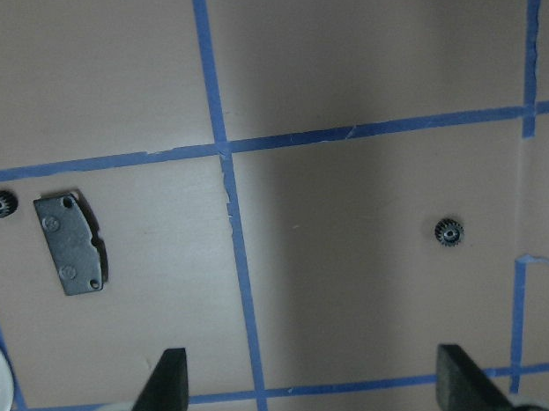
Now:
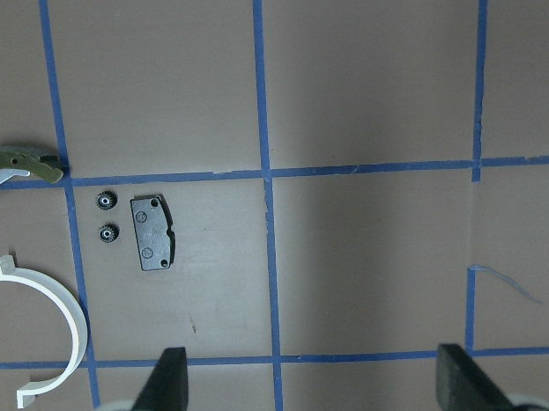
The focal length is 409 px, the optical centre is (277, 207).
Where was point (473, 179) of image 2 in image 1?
[524, 134]
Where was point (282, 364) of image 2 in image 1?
[268, 400]
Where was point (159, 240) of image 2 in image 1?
[83, 254]
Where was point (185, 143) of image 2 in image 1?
[100, 112]
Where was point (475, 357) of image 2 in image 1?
[522, 373]
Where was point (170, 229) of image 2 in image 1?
[96, 236]
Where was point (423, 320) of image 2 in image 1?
[455, 333]
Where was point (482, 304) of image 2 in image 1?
[535, 306]
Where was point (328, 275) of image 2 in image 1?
[321, 283]
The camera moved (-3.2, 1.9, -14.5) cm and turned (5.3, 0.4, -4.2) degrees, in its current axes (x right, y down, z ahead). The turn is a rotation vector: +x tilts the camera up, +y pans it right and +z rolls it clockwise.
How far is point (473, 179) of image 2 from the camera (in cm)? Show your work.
In image 1: (524, 134)
Lens distortion: small
With the camera's turn undone = (524, 134) rotated by (-5.3, -0.4, 4.2) degrees = (521, 191)
Shift in x = 521 - 473 = 48 px
Pixels from centre = 521 - 277 = 244 px
Depth = (focal length × move right - pixels from centre × move ahead) / shift = (409 × (-3.2) - 244 × (-14.5)) / 48 = (-1308.8 - (-3538)) / 48 = 2229.2 / 48 = 46.4 cm
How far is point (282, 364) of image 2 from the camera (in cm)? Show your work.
In image 1: (268, 400)
Lens distortion: small
With the camera's turn undone = (268, 400) rotated by (-5.3, -0.4, 4.2) degrees = (248, 447)
Shift in y = 447 - 364 = 83 px
Pixels from centre = 447 - 207 = 240 px
Depth = (focal length × move down - pixels from centre × move ahead) / shift = (409 × 1.9 - 240 × (-14.5)) / 83 = (777.1 - (-3480)) / 83 = 4257.1 / 83 = 51.3 cm
